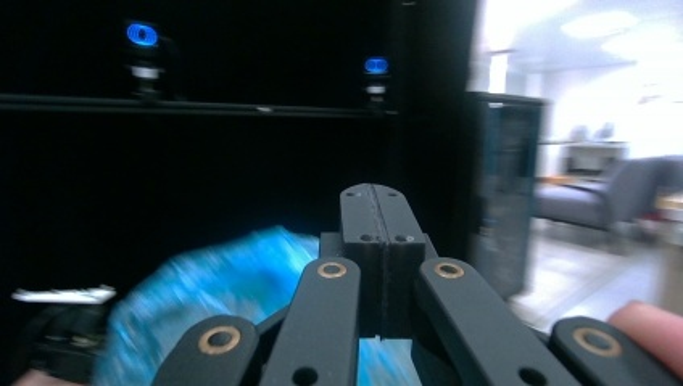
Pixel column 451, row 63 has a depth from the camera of 1384 millimetres.
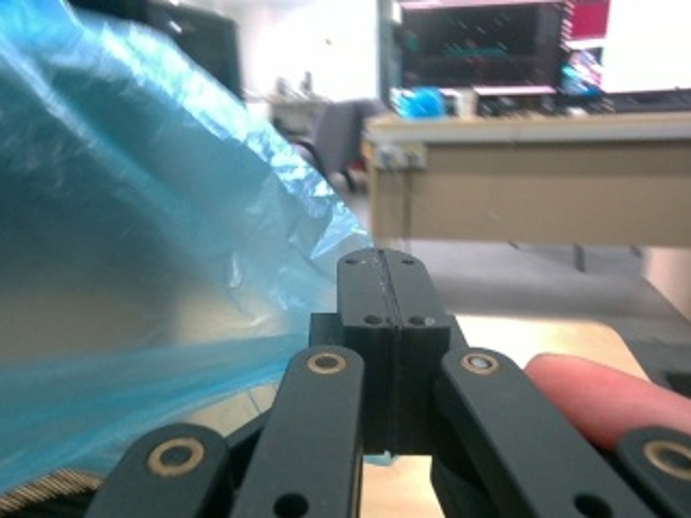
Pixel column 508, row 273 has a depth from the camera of 2228 millimetres.
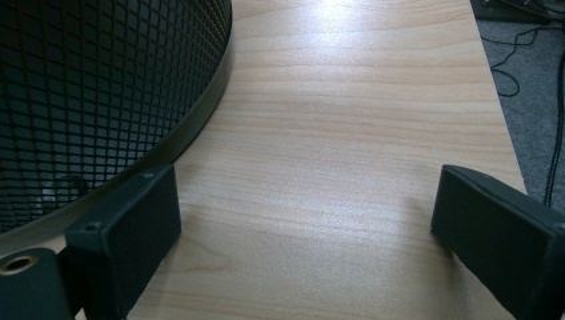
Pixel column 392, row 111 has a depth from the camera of 121 millimetres.
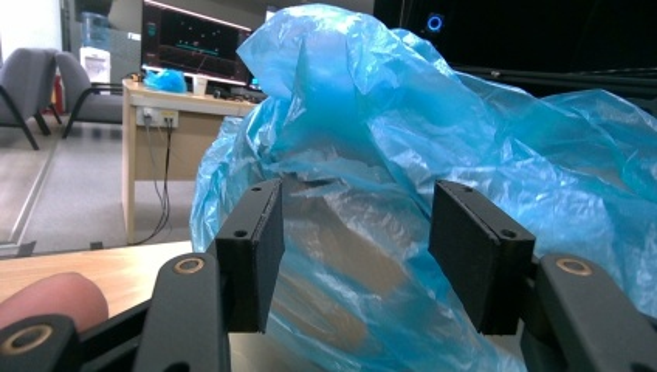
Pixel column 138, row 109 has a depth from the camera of 1452 millimetres.
